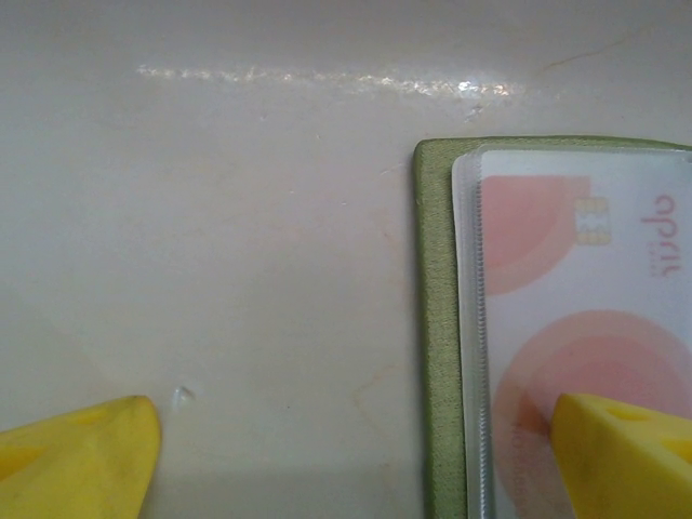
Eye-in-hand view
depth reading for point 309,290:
0.102 meters
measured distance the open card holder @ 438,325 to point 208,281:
0.056 meters
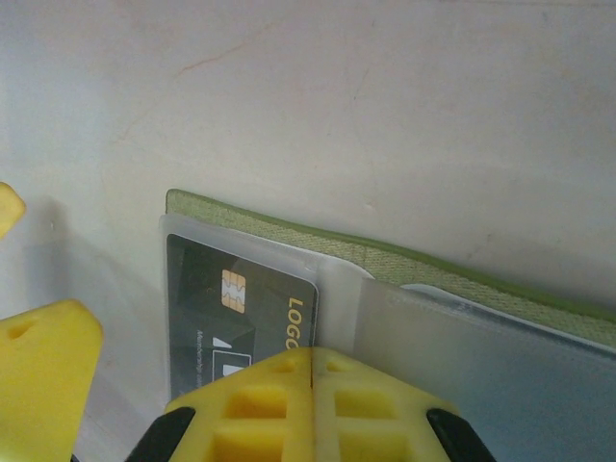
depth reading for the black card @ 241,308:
0.113 meters
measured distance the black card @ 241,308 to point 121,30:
0.098 meters
